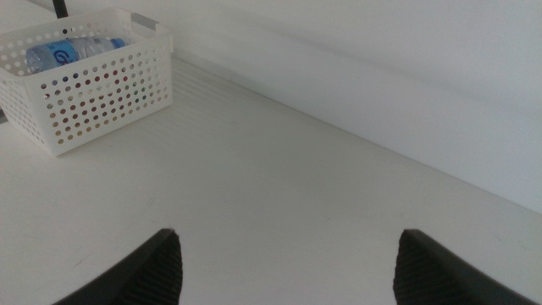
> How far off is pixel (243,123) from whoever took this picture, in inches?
Somewhere near 27.9 in.
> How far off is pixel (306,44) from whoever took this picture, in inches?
Somewhere near 26.1 in.
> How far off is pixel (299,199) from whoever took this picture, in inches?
Somewhere near 21.6 in.
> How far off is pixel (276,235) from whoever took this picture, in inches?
Somewhere near 19.4 in.
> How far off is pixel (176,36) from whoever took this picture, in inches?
Somewhere near 34.5 in.
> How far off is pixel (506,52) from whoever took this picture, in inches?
Somewhere near 18.8 in.
